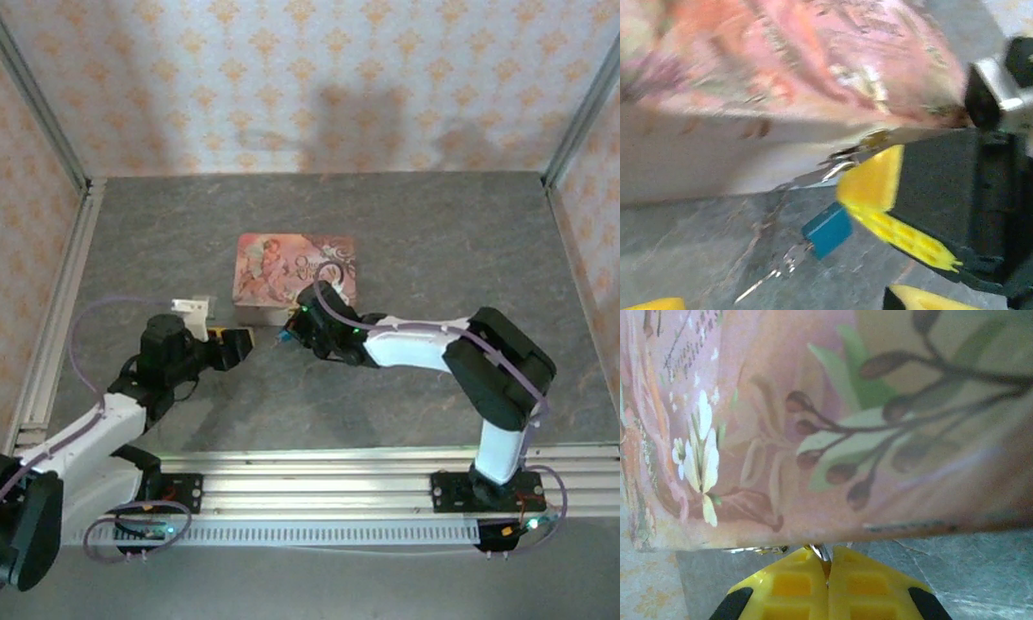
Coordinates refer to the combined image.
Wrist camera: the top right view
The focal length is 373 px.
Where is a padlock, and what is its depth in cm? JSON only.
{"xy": [825, 229], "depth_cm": 19.4}
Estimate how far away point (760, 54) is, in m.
0.152
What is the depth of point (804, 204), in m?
0.246
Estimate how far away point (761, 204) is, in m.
0.228
